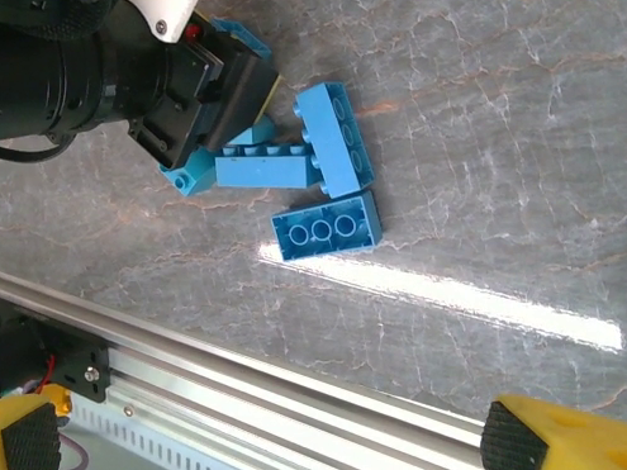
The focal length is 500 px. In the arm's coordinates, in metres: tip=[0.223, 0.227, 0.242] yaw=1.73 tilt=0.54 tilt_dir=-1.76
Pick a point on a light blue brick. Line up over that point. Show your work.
Light blue brick: pixel (264, 165)
Spot straight below the gripper: (462, 196)
Error right in the picture ≈ -0.111 m
Error up in the picture ≈ 0.015 m
Picture right, in the arm's axes = (cos(yaw), sin(yaw)) = (cos(1.73), sin(1.73)) = (-0.159, 0.987)
Picture up, in the arm's axes = (-sin(yaw), cos(yaw)) = (-0.987, -0.159)
Move = error right × picture right + error up × picture up = -0.111 × (-0.159, 0.987) + 0.015 × (-0.987, -0.159) = (0.003, -0.112) m
New position = tip + move = (0.223, 0.227) + (0.003, -0.112) = (0.226, 0.115) m
Distance to move = √(0.003² + (-0.112)²) = 0.112 m
Lined up to begin with (within 0.02 m)? 0.112 ≥ 0.02, so no
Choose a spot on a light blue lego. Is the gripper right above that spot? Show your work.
Light blue lego: pixel (322, 107)
Spot straight below the gripper: (462, 196)
Error right in the picture ≈ -0.074 m
Error up in the picture ≈ 0.049 m
Picture right, in the arm's axes = (cos(yaw), sin(yaw)) = (cos(1.73), sin(1.73)) = (-0.159, 0.987)
Picture up, in the arm's axes = (-sin(yaw), cos(yaw)) = (-0.987, -0.159)
Move = error right × picture right + error up × picture up = -0.074 × (-0.159, 0.987) + 0.049 × (-0.987, -0.159) = (-0.037, -0.081) m
New position = tip + move = (0.223, 0.227) + (-0.037, -0.081) = (0.186, 0.146) m
Distance to move = √((-0.037)² + (-0.081)²) = 0.089 m
Lined up (within 0.02 m)? 0.089 ≥ 0.02, so no
